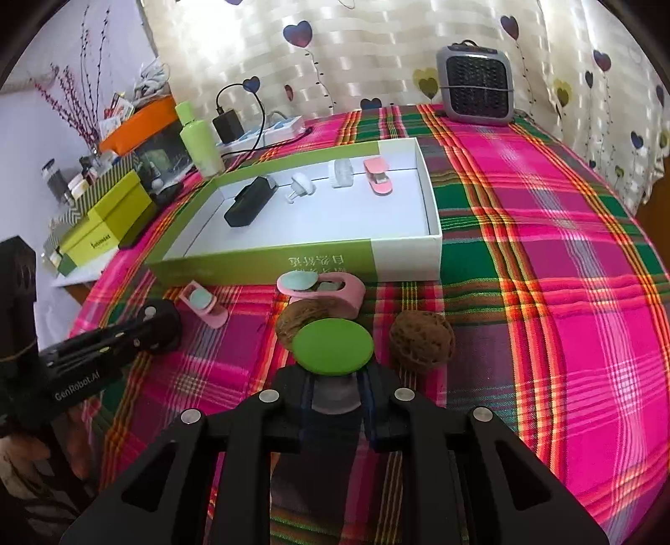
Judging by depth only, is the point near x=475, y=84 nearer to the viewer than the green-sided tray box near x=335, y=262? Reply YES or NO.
NO
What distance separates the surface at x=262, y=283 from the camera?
Close to 17.8 cm.
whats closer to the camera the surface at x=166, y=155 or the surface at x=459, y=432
The surface at x=459, y=432 is closer to the camera.
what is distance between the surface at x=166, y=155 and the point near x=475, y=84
My estimate is 68.2 cm.
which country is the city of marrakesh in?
morocco
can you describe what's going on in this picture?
a black gripper reaches over a table covered with a bright plaid cloth, where a shallow open box holds a few small items. more small pink and brown objects sit in front of the box, and a cluttered side table is off to the left. behind it all hangs a pale curtain with a heart pattern.
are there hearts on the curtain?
yes, the curtain has hearts in dark and yellowish colours.
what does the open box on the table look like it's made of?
cardboard
